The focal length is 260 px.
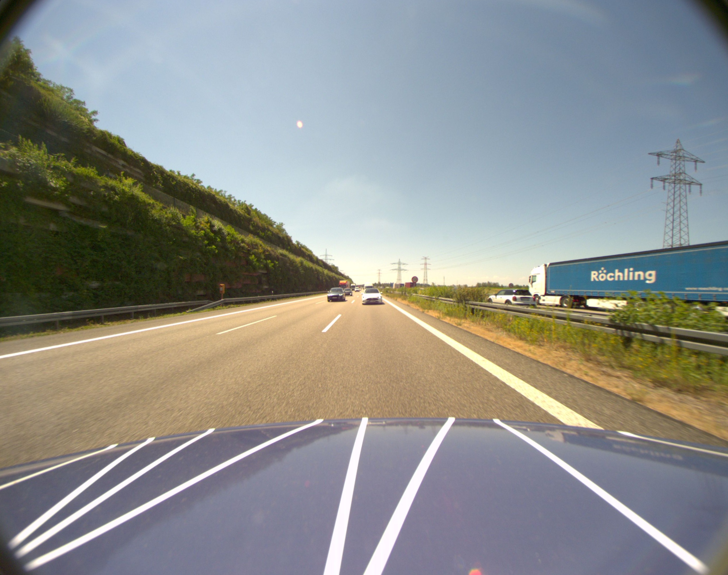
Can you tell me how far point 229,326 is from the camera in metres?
11.8

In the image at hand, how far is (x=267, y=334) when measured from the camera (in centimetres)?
938

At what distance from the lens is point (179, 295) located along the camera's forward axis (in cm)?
2129

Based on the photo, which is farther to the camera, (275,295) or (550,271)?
(275,295)

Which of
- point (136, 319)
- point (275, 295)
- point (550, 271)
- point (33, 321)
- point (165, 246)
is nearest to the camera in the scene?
point (33, 321)

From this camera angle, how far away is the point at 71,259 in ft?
44.8

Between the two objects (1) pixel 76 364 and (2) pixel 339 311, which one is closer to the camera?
(1) pixel 76 364

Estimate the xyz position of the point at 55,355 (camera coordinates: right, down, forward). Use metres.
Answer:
(-8.58, 1.79, 7.07)

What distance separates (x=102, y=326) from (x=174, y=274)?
9411 mm

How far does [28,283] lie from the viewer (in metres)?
11.9

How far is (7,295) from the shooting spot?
11.2 meters

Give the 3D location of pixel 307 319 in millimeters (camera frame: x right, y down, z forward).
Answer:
(-3124, 1567, 13796)

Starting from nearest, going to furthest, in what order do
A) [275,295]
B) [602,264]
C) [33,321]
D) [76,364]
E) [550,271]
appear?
[76,364] < [33,321] < [602,264] < [550,271] < [275,295]

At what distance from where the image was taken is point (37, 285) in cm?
1227

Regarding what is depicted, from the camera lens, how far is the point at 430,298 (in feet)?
66.1

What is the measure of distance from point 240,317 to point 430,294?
44.5 ft

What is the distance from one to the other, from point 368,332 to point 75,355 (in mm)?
8454

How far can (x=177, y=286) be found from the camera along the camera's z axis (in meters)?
21.3

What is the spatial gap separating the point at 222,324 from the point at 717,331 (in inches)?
602

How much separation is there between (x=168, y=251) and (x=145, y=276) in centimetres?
371

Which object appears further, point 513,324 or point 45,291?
point 45,291

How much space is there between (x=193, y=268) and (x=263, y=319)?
13.8m

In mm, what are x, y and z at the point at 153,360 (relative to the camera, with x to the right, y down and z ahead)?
(-5229, 1718, 6310)
